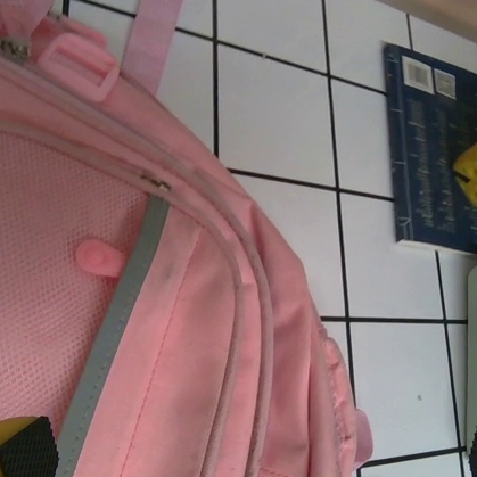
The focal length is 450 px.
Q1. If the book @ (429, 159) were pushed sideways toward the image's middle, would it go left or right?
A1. Left.

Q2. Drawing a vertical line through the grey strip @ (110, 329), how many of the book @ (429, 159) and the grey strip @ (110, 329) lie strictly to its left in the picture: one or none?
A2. None.

